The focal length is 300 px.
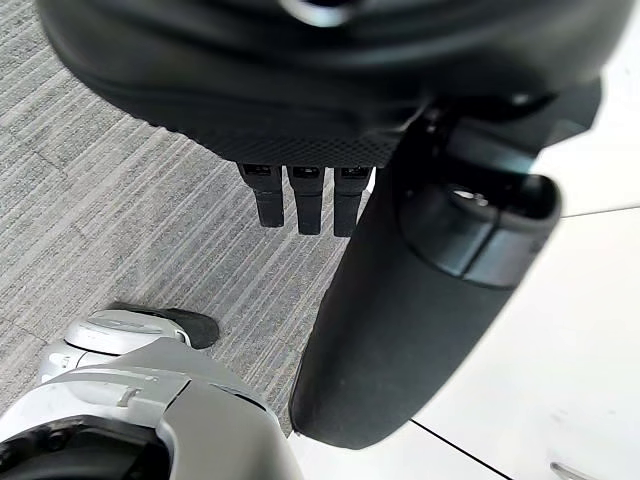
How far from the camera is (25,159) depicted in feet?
1.592

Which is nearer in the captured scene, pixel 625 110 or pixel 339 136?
pixel 339 136

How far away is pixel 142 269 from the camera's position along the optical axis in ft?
1.796

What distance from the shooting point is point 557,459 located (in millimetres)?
314

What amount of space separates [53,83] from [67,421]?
70.9 cm

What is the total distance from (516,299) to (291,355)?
1.481 ft

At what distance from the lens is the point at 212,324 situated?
1.913 ft

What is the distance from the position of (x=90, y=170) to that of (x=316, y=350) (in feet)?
2.149

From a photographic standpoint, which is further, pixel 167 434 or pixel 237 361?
pixel 237 361

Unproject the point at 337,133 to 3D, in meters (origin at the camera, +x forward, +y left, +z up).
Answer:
(0.057, 0.000, 0.023)

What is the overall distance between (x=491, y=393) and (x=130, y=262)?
0.626 metres

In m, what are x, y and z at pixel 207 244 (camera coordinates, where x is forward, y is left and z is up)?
(0.600, 0.259, 0.020)

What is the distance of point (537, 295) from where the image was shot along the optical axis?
17.94 inches

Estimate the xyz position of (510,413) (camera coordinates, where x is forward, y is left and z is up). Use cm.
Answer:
(37.6, -21.9, -20.0)

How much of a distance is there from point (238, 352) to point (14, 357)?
0.345m

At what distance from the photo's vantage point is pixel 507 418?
375 mm

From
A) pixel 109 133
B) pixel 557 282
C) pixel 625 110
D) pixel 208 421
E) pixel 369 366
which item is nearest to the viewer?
pixel 369 366

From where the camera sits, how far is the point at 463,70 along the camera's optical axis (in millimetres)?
43

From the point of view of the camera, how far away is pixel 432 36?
0.128ft

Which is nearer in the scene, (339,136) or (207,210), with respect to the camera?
(339,136)

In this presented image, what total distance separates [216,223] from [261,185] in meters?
0.522

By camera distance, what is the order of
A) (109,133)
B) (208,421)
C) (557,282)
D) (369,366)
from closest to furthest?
(369,366) < (208,421) < (557,282) < (109,133)

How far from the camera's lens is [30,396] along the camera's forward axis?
0.090 metres
